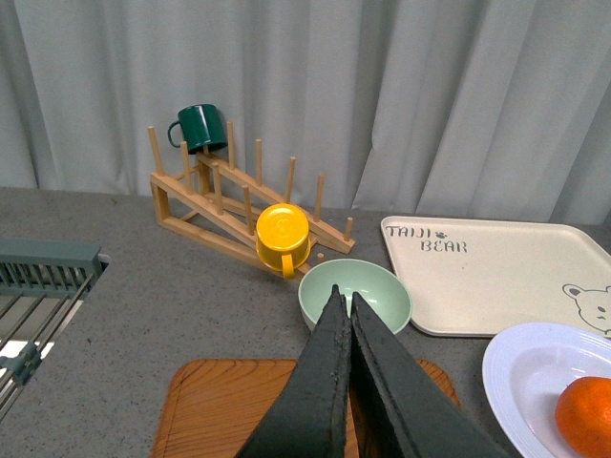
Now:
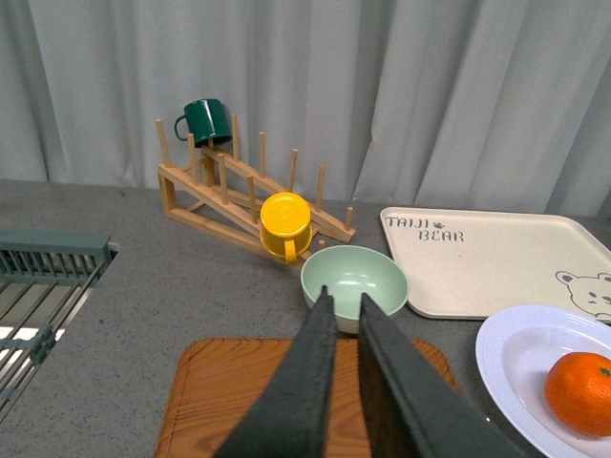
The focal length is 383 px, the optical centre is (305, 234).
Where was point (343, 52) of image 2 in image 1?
[343, 57]
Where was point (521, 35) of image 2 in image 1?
[528, 40]
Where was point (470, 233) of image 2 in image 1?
[473, 243]
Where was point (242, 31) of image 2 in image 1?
[239, 35]
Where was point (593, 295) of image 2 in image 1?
[602, 310]
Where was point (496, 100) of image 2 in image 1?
[501, 106]
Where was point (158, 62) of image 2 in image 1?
[151, 66]
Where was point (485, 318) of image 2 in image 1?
[492, 335]
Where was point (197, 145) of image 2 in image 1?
[191, 152]
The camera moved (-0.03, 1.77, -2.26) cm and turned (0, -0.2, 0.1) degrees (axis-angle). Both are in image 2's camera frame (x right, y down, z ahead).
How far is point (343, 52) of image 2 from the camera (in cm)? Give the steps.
In image 1: (343, 57)
Lens distortion: small
With the camera's turn undone = (343, 57) rotated by (0, 0.2, -0.1) degrees = (344, 57)
Parallax in y = 57 - 52 = 5 px, too small to triangulate
Depth ≈ 61.1 cm
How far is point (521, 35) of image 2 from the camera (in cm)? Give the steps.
In image 1: (528, 40)
Lens distortion: small
With the camera's turn undone = (528, 40) rotated by (0, 0.2, -0.1) degrees = (529, 39)
Parallax in x = 529 - 521 = 8 px, too small to triangulate
Depth ≈ 60.0 cm
